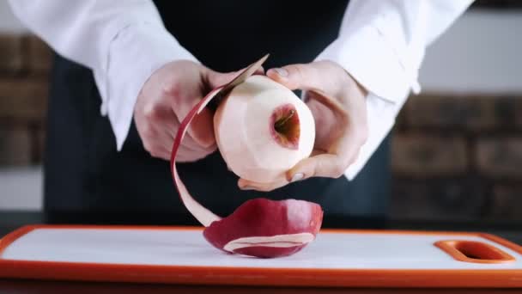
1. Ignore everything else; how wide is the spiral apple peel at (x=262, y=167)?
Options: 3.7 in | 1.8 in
3.7 in
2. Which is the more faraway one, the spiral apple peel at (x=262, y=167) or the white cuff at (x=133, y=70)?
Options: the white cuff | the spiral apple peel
the white cuff
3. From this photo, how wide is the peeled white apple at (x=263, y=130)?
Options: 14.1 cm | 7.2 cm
7.2 cm
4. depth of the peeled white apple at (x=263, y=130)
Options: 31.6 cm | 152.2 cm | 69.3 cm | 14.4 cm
69.3 cm
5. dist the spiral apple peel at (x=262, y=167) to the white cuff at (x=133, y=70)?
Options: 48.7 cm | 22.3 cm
22.3 cm
